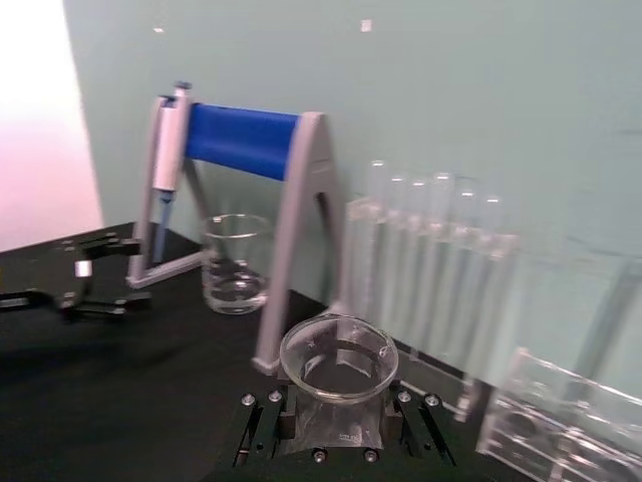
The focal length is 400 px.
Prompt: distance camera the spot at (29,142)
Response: 0.876 m

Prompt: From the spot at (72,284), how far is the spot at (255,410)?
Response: 0.292 m

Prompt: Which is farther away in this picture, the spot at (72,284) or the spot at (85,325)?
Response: the spot at (85,325)

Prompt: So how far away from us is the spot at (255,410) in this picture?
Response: 0.138 m

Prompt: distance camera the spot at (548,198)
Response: 0.343 m

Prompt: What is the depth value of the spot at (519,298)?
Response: 0.385 m

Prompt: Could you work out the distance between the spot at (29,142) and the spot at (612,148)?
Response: 1.057 m

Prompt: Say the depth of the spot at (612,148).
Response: 0.303 m

